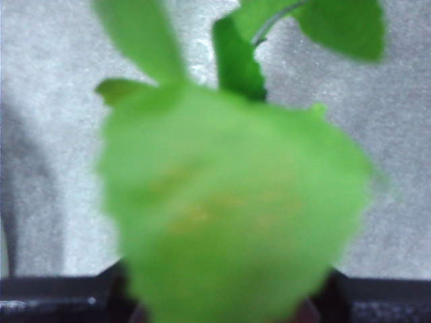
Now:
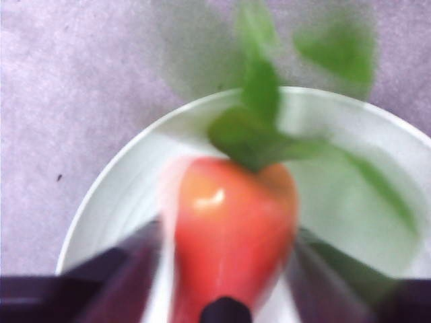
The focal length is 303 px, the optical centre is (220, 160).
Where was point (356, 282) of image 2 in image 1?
on the gripper
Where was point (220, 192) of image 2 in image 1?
out of view
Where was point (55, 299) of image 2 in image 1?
on the gripper
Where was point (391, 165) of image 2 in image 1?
out of view
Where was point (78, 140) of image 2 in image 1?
out of view
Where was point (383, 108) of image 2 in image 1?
out of view
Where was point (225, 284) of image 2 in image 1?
out of view
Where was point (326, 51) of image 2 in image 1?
out of view
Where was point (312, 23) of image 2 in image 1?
out of view
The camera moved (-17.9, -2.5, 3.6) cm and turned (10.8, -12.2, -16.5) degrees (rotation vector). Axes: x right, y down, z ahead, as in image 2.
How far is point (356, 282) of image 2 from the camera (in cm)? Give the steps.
Match in image 1: it moves with the camera, so can't triangulate
Depth by eye: about 9.9 cm
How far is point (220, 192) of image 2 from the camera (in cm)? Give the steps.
Match in image 1: out of view, so can't triangulate
Depth by eye: about 10.9 cm
